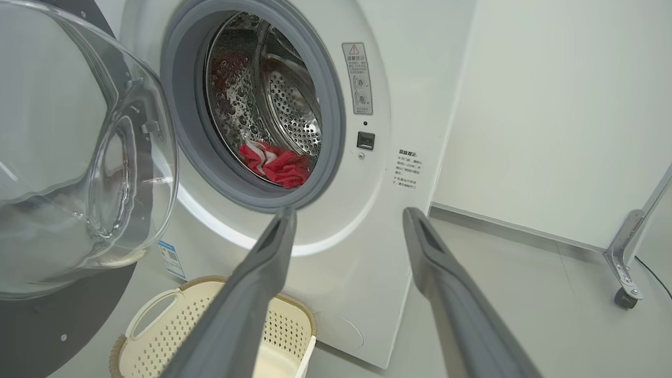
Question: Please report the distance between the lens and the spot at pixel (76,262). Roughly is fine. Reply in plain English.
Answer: It's roughly 216 mm from the lens.

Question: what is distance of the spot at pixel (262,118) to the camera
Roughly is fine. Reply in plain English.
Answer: Estimated at 715 mm.

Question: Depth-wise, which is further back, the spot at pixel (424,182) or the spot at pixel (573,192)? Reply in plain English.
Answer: The spot at pixel (573,192) is more distant.

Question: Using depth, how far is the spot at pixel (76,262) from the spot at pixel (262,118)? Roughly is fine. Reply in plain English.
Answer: Around 555 mm.

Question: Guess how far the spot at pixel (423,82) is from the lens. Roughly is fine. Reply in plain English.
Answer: That's 260 mm.

